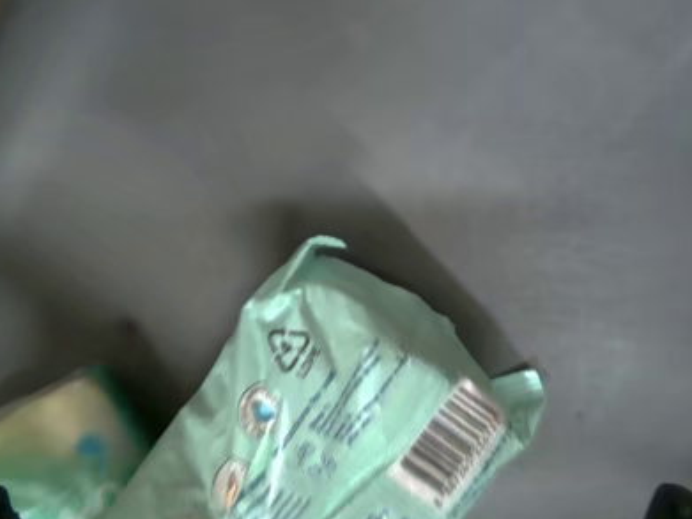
Can you estimate how wide the barcode actually is in centimetres?
1.5 centimeters
What's the span of the barcode along its longest direction in centimetres?
2.7 centimeters
So how far away from us is the green packet located at x=338, y=441 in this picture in centimetres?
12.7 centimeters
